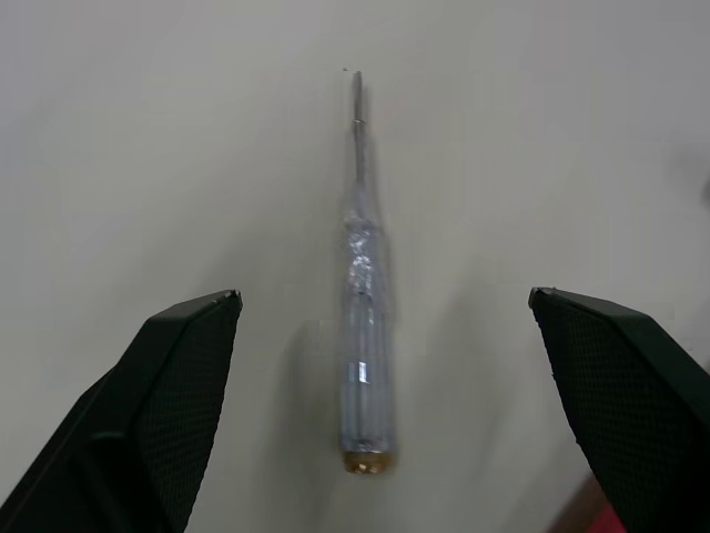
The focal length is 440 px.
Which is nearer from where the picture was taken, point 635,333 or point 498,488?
point 635,333

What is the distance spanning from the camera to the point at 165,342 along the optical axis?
68mm

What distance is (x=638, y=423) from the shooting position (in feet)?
0.212

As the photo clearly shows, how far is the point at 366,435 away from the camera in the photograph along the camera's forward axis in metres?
0.120

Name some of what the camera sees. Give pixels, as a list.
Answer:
- slim clear-handled tester screwdriver [364,333]

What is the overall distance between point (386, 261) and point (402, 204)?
2.2 centimetres

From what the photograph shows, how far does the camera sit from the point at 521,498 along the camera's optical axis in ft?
0.392

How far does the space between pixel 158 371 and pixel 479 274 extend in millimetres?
108

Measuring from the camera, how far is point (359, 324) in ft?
0.455

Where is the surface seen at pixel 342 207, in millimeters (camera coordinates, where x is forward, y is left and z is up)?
(154, 3, 21)

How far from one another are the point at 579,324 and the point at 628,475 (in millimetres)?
26

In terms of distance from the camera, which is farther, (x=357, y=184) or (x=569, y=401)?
(x=357, y=184)

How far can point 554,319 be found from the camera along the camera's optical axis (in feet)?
0.302

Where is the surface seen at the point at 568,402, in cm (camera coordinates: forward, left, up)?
(8.6, -4.3, -2.7)

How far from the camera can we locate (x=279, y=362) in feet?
0.446

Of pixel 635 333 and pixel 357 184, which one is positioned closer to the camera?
pixel 635 333

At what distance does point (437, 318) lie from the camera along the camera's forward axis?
14.0cm
